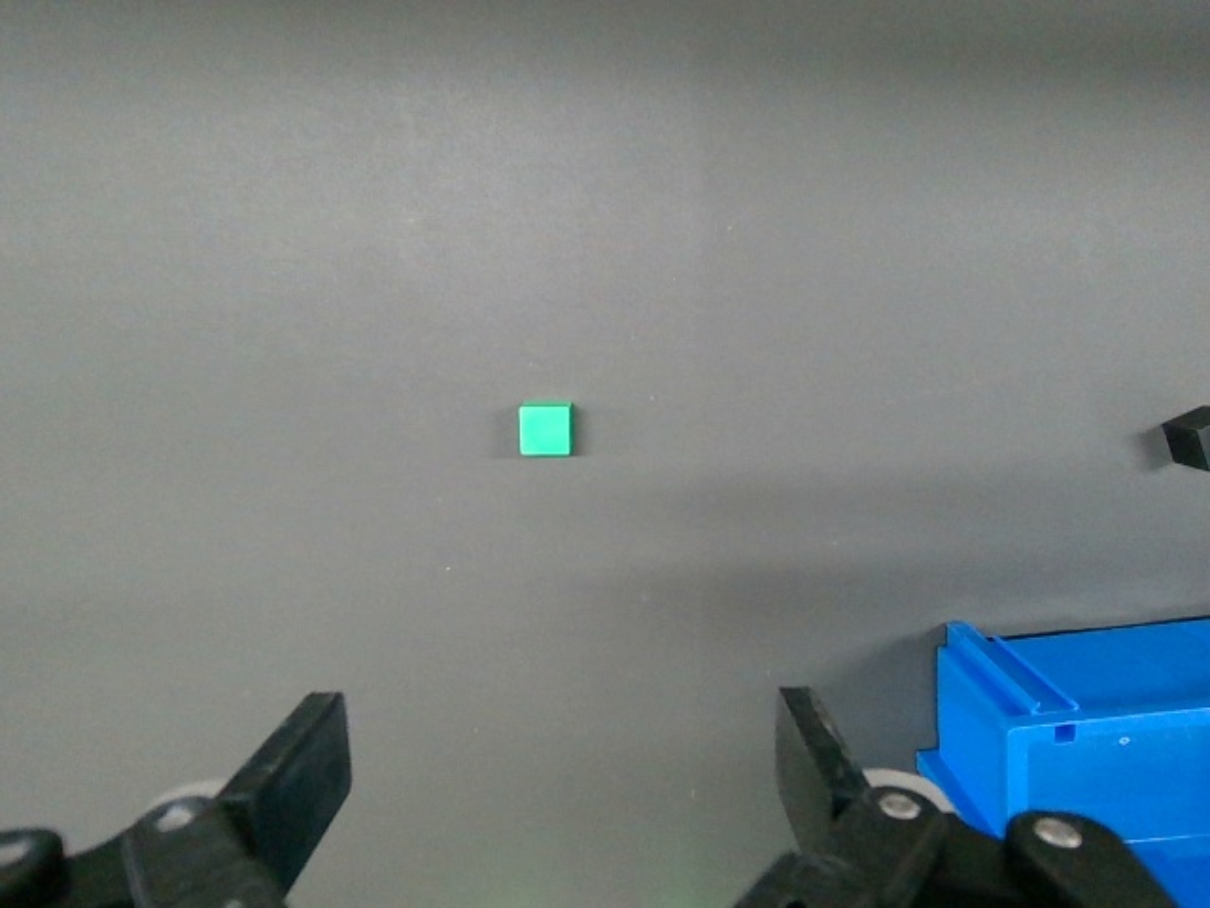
(1) Judging by the image, how wide do you think the green cube seen at (543, 420) is, in inches?
Solution: 1.5 inches
(2) Depth reading at the green cube seen at (543, 420), in inches?
Solution: 21.0 inches
(3) Between the black cube seen at (1178, 434) and the blue bin seen at (1086, 723), which is further from where the shot was taken?
Solution: the black cube
